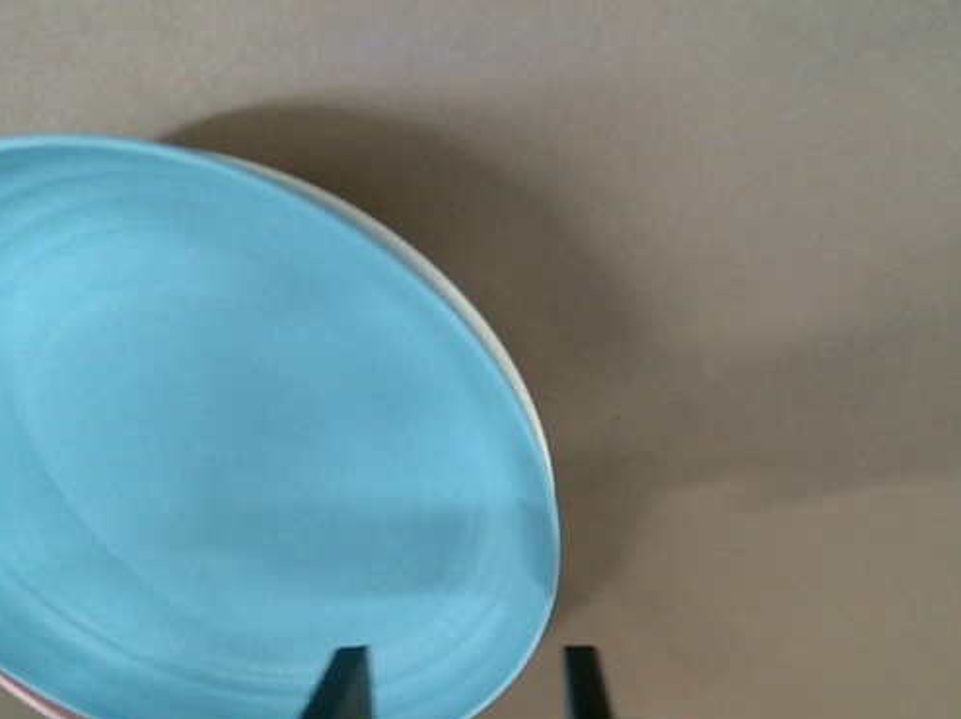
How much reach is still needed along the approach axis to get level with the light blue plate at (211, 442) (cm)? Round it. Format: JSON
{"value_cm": 6}
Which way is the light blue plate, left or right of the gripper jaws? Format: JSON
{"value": "left"}
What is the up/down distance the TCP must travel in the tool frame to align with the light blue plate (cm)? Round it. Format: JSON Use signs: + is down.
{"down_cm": -4}
